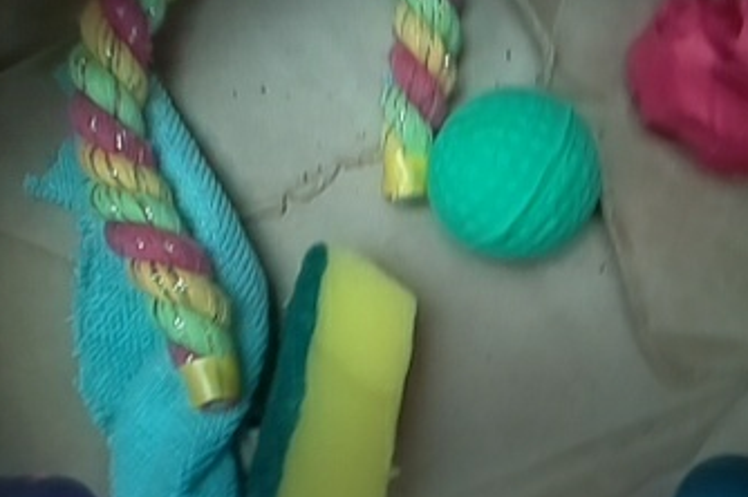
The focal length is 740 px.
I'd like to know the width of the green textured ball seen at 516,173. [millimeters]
approximately 37 mm

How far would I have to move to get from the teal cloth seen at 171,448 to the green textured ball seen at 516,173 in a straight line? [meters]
approximately 0.095 m

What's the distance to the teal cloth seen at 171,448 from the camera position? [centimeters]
approximately 16.1 cm

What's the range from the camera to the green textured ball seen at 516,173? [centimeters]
approximately 15.5 cm

